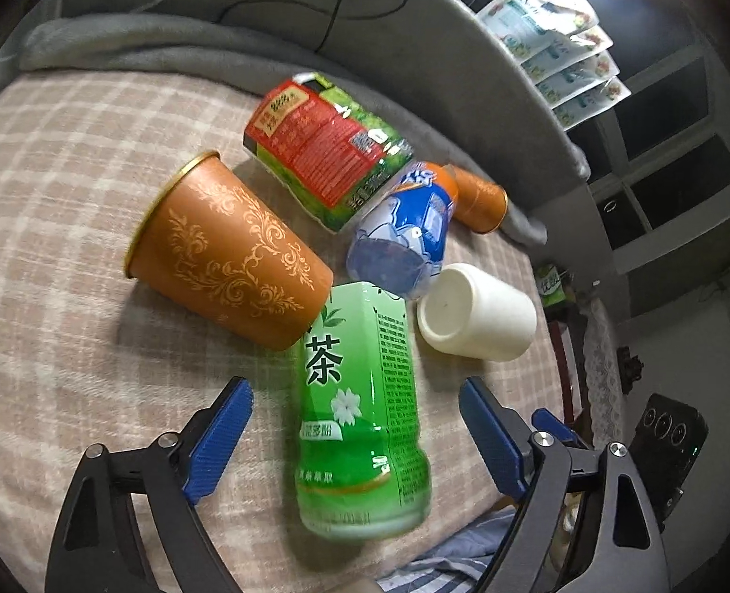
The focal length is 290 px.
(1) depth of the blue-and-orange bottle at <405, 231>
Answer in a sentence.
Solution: The image puts the blue-and-orange bottle at <405, 231> at a depth of 17.4 cm.
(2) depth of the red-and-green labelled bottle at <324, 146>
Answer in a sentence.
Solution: The image puts the red-and-green labelled bottle at <324, 146> at a depth of 15.2 cm.
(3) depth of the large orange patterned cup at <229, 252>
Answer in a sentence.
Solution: The image puts the large orange patterned cup at <229, 252> at a depth of 10.3 cm.
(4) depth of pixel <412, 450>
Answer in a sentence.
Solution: The image puts pixel <412, 450> at a depth of 11.5 cm.
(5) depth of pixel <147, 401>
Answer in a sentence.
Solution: The image puts pixel <147, 401> at a depth of 10.5 cm.
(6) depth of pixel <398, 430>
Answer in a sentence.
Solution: The image puts pixel <398, 430> at a depth of 11.4 cm.
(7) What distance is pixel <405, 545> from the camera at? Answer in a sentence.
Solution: The range from the camera to pixel <405, 545> is 15.2 cm.
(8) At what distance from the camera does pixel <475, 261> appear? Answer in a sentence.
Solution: Pixel <475, 261> has a depth from the camera of 35.4 cm.
